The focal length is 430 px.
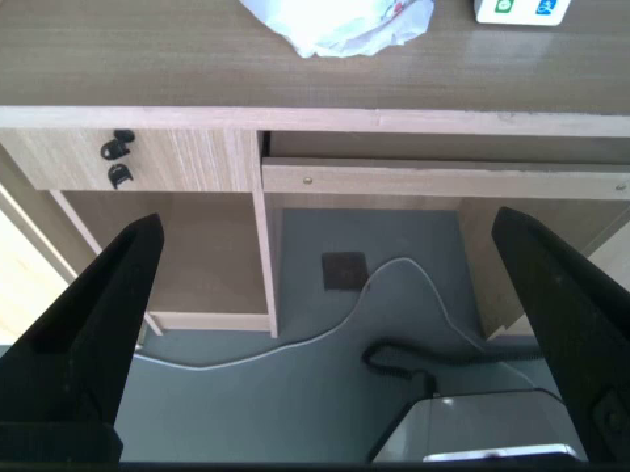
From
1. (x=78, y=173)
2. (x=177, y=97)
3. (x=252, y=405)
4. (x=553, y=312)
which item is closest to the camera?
(x=553, y=312)

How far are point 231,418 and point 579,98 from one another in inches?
30.59

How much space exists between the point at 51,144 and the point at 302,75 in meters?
0.275

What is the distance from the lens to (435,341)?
94.4 centimetres

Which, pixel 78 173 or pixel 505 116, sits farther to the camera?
pixel 78 173

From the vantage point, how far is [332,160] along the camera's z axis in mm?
487

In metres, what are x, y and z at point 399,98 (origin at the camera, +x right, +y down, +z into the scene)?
(0.078, -0.128, 0.409)

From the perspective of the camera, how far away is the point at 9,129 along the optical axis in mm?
415

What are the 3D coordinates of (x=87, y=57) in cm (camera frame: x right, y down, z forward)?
(-23.4, -18.4, 42.3)

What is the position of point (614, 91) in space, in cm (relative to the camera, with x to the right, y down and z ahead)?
(29.1, -14.1, 43.6)

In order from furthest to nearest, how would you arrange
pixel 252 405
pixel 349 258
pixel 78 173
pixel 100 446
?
pixel 349 258
pixel 252 405
pixel 78 173
pixel 100 446

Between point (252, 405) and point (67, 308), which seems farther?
point (252, 405)

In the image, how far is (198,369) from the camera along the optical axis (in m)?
0.903

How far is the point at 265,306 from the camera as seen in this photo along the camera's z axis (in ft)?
2.863

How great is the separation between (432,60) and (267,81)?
0.562 ft

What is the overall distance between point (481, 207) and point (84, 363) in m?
1.032

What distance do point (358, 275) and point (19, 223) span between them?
705 mm

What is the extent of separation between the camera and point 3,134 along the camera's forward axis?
421 millimetres

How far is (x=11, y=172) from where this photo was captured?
18.81 inches

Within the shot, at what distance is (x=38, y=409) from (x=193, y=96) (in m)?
0.372

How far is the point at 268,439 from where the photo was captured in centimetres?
82.4

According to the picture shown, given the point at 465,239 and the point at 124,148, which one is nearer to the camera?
the point at 124,148

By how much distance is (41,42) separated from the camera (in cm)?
43.4
